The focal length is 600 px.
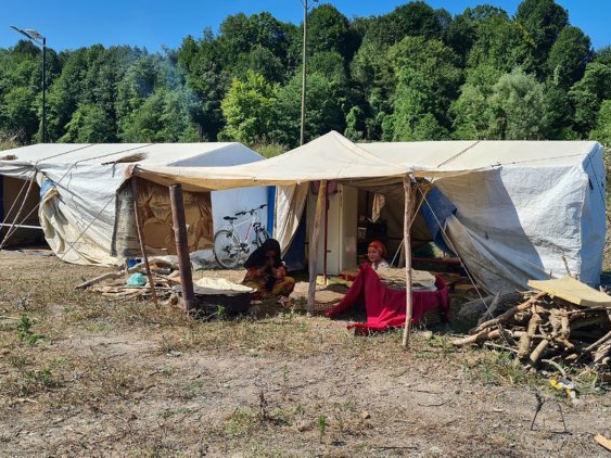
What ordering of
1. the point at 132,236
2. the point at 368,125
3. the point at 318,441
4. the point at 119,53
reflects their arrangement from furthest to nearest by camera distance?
1. the point at 119,53
2. the point at 368,125
3. the point at 132,236
4. the point at 318,441

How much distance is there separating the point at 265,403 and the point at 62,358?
2.17 meters

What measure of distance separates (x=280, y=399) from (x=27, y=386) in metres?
1.84

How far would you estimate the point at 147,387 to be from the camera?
4.60 meters

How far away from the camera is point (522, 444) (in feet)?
11.9

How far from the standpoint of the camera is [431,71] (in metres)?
44.3

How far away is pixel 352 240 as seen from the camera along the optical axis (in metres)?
10.0

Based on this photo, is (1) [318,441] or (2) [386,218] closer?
(1) [318,441]

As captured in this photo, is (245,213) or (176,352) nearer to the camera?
(176,352)

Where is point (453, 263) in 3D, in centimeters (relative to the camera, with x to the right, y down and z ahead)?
(252, 58, 1020)

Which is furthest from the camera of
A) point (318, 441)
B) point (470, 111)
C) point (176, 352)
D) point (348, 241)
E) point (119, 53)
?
point (119, 53)

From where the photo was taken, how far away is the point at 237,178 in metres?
7.01

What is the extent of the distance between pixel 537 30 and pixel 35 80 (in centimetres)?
4436

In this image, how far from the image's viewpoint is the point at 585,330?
5281mm

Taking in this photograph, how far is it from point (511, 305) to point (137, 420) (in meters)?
3.75

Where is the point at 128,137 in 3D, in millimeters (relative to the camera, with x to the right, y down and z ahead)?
(-13744, -7148, 47895)

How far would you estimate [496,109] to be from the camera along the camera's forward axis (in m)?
34.1

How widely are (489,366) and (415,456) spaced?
1.81 metres

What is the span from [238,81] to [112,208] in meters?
32.6

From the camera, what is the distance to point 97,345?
5764 mm

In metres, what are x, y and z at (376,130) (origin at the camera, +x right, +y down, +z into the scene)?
(5.06, -7.03, 43.08)

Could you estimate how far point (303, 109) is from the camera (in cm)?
2086

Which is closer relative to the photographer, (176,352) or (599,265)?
(176,352)
